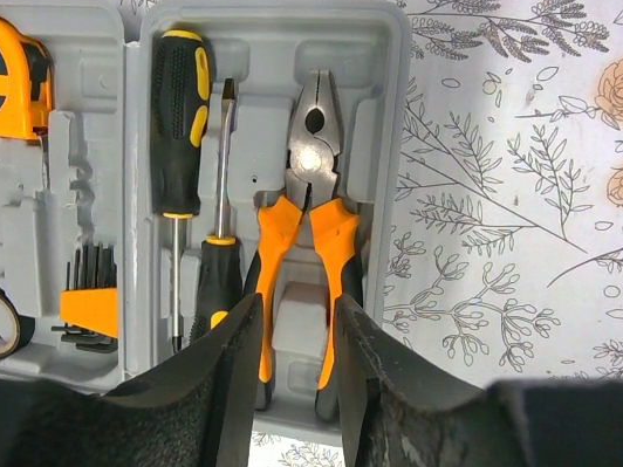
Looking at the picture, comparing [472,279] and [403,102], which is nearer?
[403,102]

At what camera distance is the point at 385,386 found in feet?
0.244

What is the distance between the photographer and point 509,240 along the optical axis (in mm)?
212

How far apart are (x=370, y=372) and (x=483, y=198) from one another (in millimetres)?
151

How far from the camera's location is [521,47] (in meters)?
0.200

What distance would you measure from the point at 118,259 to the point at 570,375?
226 millimetres

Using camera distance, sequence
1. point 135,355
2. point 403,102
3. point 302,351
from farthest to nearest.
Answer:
1. point 135,355
2. point 302,351
3. point 403,102

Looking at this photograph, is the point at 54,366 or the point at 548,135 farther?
the point at 54,366

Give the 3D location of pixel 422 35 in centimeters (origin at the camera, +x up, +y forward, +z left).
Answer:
(8.8, 20.6, -4.9)

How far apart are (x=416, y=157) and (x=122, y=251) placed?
0.150m

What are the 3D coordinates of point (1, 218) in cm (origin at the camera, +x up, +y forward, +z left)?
(0.8, 24.3, 16.9)

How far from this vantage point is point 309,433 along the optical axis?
219 mm

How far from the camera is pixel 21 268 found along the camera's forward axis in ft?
0.805

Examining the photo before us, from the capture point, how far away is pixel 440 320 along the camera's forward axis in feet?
0.733

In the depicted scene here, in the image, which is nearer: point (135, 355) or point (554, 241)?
point (554, 241)

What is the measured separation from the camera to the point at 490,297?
218 millimetres

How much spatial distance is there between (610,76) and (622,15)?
0.023 m

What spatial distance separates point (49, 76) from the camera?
0.233 metres

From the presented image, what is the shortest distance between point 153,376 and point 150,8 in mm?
186

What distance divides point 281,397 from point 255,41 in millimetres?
175

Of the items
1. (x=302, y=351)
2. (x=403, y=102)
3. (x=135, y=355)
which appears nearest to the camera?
(x=403, y=102)

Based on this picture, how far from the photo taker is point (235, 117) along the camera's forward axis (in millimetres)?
212

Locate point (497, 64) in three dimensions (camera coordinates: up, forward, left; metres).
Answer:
(0.073, 0.202, -0.081)
